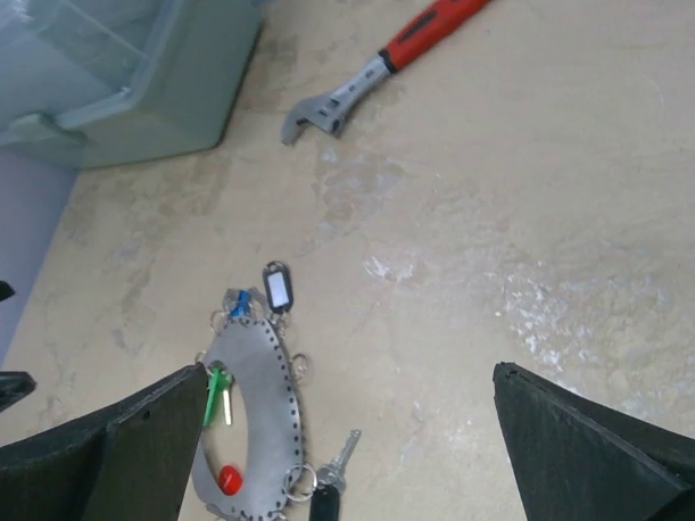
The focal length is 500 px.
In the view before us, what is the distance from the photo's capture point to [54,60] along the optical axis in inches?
18.15

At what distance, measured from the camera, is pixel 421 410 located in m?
0.316

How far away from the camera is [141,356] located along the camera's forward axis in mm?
520

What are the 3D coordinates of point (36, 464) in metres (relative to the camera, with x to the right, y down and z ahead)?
(-0.044, 0.029, 0.070)

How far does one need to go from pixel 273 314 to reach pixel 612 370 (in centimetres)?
26.4

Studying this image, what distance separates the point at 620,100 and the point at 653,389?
180 mm

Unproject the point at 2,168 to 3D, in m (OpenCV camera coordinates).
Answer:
(-0.514, -0.136, 0.743)

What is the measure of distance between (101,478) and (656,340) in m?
0.265

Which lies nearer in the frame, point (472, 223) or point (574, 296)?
point (574, 296)

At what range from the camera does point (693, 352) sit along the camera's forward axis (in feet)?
0.793

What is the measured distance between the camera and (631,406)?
0.249m

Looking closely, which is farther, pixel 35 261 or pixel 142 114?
pixel 35 261

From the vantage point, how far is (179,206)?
0.577 m

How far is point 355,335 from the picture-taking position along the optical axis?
368 millimetres

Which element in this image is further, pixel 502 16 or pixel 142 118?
pixel 142 118

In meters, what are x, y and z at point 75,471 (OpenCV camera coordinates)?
(-0.042, 0.033, 0.076)

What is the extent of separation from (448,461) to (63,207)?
0.760 metres

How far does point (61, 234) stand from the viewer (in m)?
0.747

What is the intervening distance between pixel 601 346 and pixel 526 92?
189 millimetres

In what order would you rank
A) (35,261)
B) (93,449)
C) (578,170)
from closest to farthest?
(93,449) < (578,170) < (35,261)

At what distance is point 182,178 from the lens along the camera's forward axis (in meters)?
0.594

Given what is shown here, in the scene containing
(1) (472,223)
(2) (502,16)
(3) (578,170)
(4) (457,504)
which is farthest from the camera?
(2) (502,16)

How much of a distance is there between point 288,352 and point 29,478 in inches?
13.34
